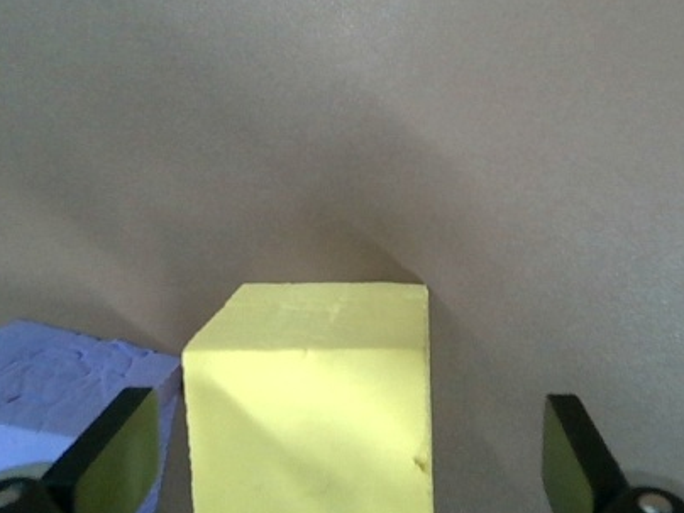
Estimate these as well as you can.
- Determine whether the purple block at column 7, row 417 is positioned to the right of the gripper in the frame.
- no
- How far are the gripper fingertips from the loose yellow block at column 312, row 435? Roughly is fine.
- 0.01 metres
